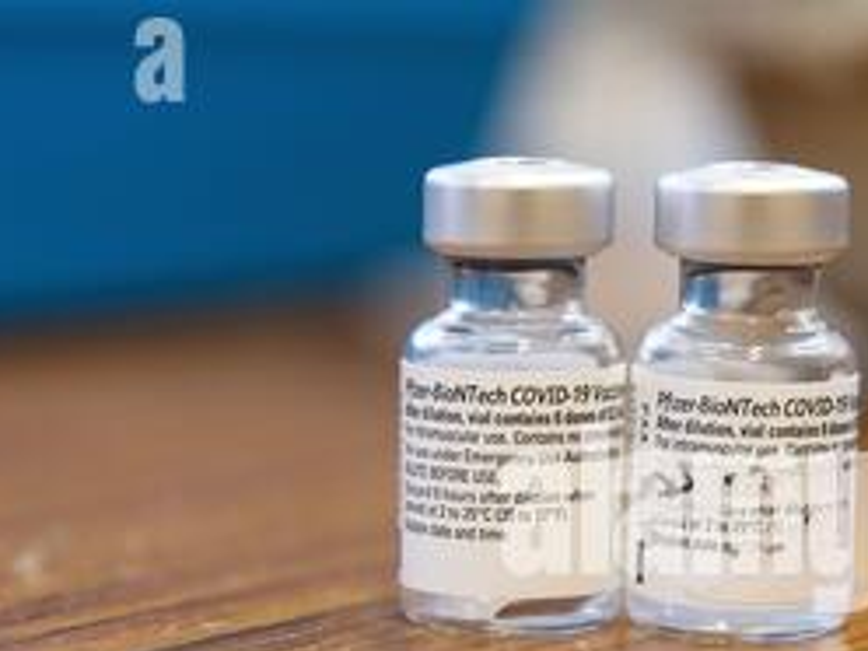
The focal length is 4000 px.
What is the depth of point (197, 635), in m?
0.307
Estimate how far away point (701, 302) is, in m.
0.300
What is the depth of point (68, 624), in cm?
30.9
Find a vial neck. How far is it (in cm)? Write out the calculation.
Position in the image: (747, 292)
Edge pixels: (680, 288), (817, 295)
Span in pixels = √((817 − 680)² + (295 − 288)²) = 137 px
Real span ≈ 1.0 cm
Distance from the camera = focal length × real span ÷ span in pixels = 4000 × 1.0 ÷ 137 = 29.2 cm
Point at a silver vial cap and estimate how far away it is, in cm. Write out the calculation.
Position in the image: (754, 215)
Edge pixels: (659, 211), (845, 218)
Span in pixels = √((845 − 659)² + (218 − 211)²) = 186 px
Real span ≈ 1.3 cm
Distance from the camera = focal length × real span ÷ span in pixels = 4000 × 1.3 ÷ 186 = 28.0 cm
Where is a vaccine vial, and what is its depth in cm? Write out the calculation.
Position in the image: (743, 414)
Edge pixels: (736, 638), (754, 162)
Span in pixels = √((754 − 736)² + (638 − 162)²) = 476 px
Real span ≈ 3.5 cm
Distance from the camera = focal length × real span ÷ span in pixels = 4000 × 3.5 ÷ 476 = 29.4 cm
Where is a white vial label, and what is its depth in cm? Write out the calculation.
Position in the image: (743, 491)
Edge pixels: (649, 369), (834, 610)
Span in pixels = √((834 − 649)² + (610 − 369)²) = 304 px
Real span ≈ 2.3 cm
Distance from the camera = focal length × real span ÷ span in pixels = 4000 × 2.3 ÷ 304 = 30.3 cm
